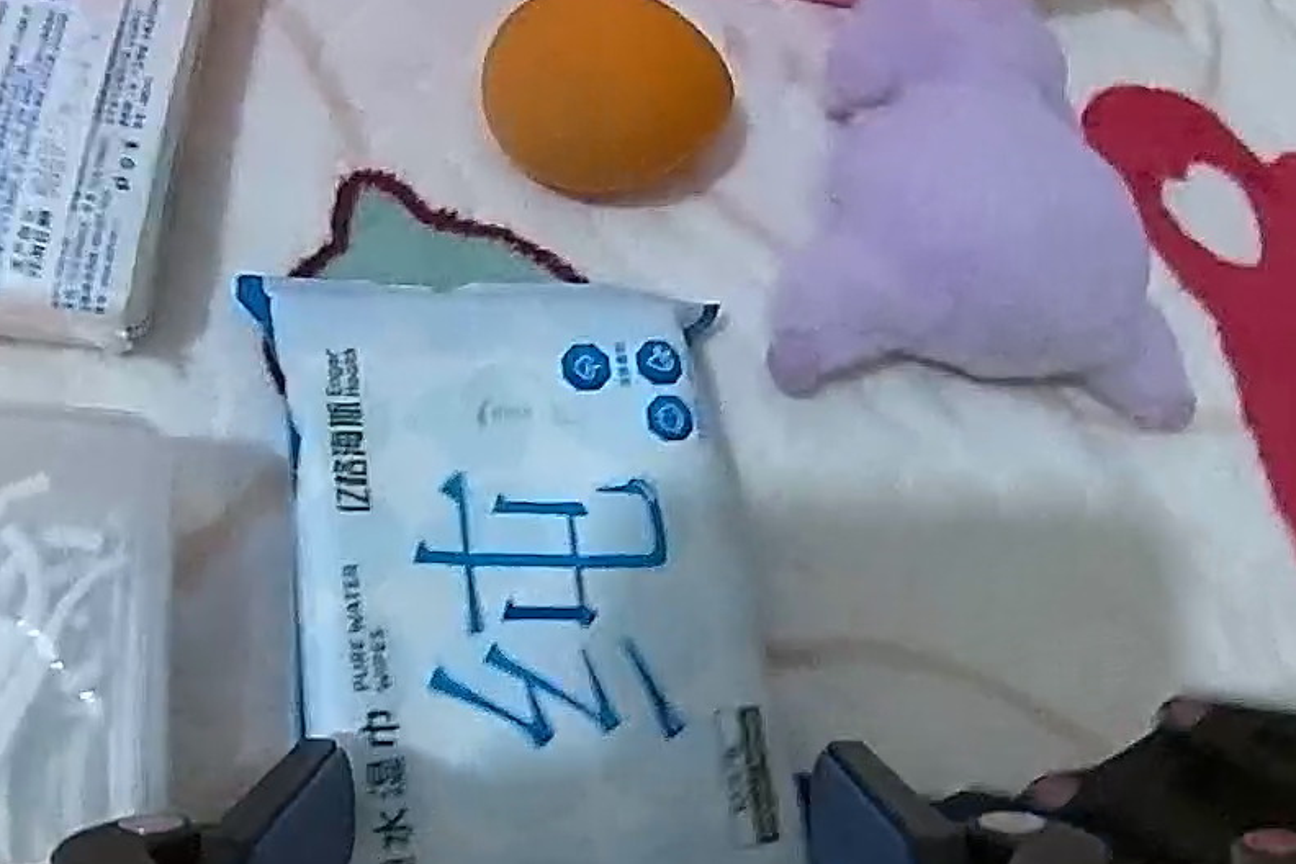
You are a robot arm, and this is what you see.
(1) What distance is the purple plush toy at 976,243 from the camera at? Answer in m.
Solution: 0.218 m.
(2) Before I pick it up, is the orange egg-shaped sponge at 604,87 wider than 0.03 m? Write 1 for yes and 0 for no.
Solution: 1
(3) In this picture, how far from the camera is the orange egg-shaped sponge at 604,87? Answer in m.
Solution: 0.205 m.
